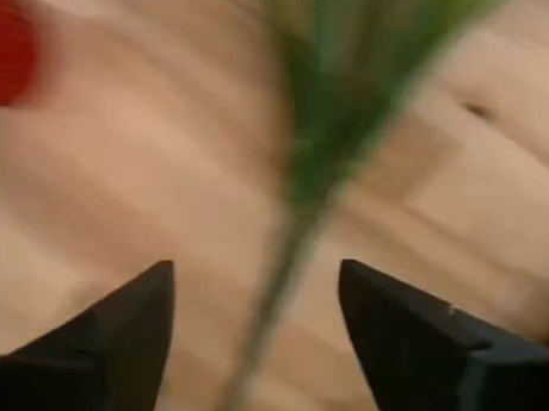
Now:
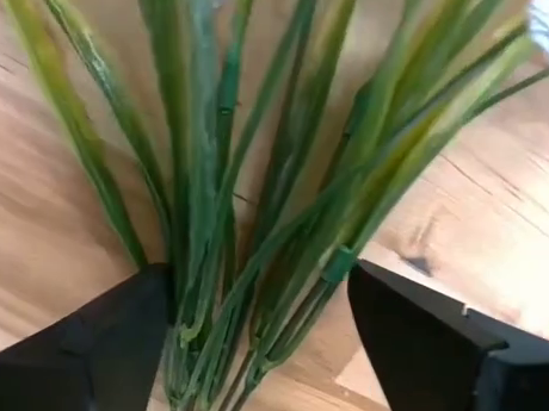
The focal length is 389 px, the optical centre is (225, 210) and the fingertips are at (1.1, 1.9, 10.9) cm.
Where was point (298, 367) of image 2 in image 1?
[378, 185]
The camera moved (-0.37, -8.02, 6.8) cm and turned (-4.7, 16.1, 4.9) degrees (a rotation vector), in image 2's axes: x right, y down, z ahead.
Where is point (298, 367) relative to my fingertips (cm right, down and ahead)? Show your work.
In image 1: (378, 185)
Lens distortion: small
Without the rotation = (378, 185) rotated by (4.7, -16.1, -4.9) degrees = (259, 147)
Disparity in y = 147 - 367 = -220 px
Pixels from centre = 147 - 210 = -63 px
Depth = (focal length × move down - pixels from centre × move ahead) / disparity = (389 × (-8.02) - (-63) × 6.8) / (-220) = (-3119.78 - (-428.4)) / (-220) = -2691.38 / (-220) = 12.2 cm
Right of the camera = (x - centre x) × depth / focal length = (298 - 225) × 12.2 / 389 = 2.3 cm
Down from the camera = (y - centre y) × depth / focal length = (367 - 210) × 12.2 / 389 = 4.9 cm
From the fingertips = (right, down, depth) - fingertips = (2.3, 4.9, 12.2) - (1.1, 1.9, 10.9) = (1.2, 3.0, 1.3) cm
Between the fingers? no
